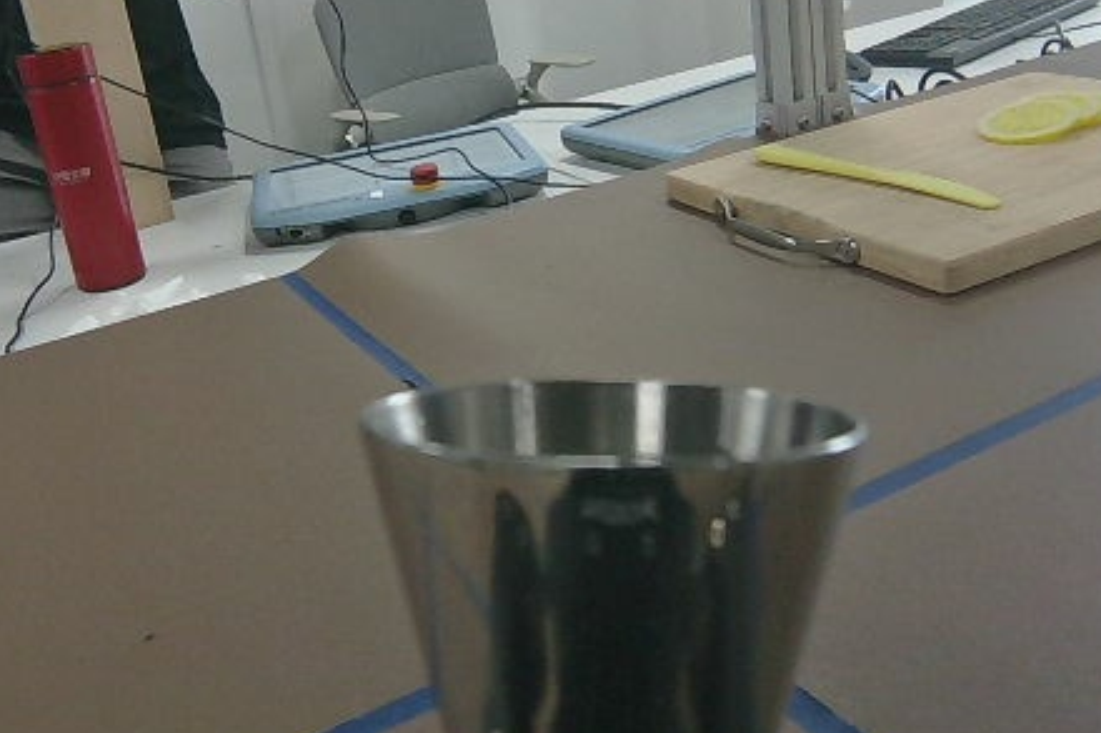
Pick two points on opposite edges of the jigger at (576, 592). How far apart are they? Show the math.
Physical size ≈ 7.2 cm
Opposite edges: (406, 592), (814, 592)
Apparent size = 814 - 406 = 408 px
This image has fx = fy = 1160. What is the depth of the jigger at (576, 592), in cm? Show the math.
Depth = focal length · physical size / apparent size = 1160 · 7.2 / 408 = 20.5 cm
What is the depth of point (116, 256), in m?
1.06
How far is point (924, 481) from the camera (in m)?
0.40
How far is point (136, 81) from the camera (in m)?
1.24
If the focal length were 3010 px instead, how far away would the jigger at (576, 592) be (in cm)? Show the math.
Depth = focal length · physical size / apparent size = 3010 · 7.2 / 408 = 53.1 cm
